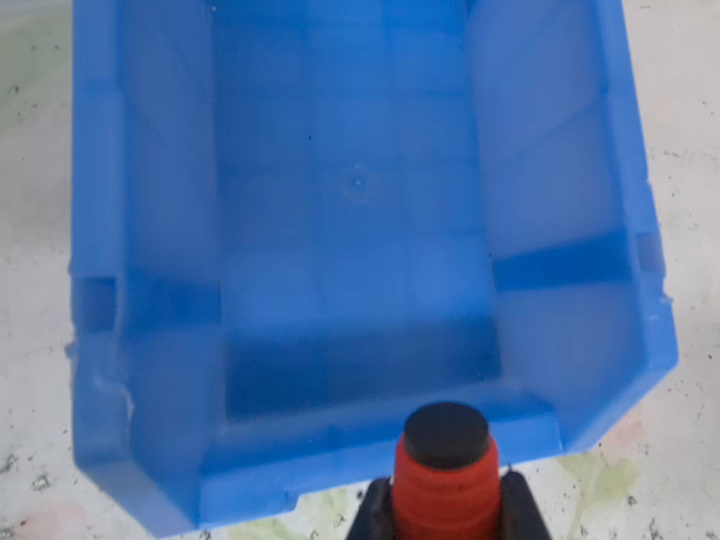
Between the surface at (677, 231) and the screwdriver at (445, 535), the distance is 250 millimetres.
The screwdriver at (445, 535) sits 81 millimetres from the camera.
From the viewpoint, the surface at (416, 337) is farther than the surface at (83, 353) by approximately 116 millimetres.
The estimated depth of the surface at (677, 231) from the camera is 258 millimetres.
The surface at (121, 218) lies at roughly 128 millimetres from the camera.
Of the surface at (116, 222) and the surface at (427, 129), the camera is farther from the surface at (427, 129).
